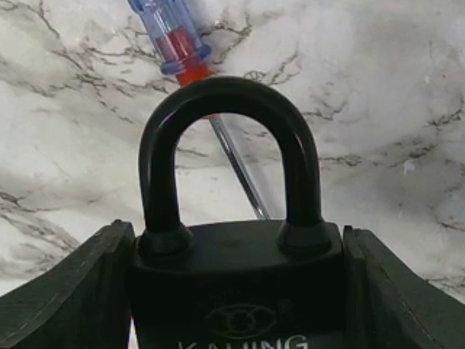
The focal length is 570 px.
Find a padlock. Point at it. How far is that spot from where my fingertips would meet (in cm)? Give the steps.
Where the fingertips would meet: pixel (240, 240), depth ≈ 14.9 cm
Padlock: pixel (237, 303), depth ≈ 13.1 cm
Forward = object depth - fingertip depth = 13.1 - 14.9 = -1.8 cm
Right of the fingertips ≈ 0.0 cm
Down from the fingertips ≈ 1.2 cm
Total distance = sqrt(forward^2 + right^2 + down^2) = sqrt((-1.8)^2 + 0.0^2 + 1.2^2) = 2.2 cm
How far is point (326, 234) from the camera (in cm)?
13.5
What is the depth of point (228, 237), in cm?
14.1
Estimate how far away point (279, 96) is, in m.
0.13
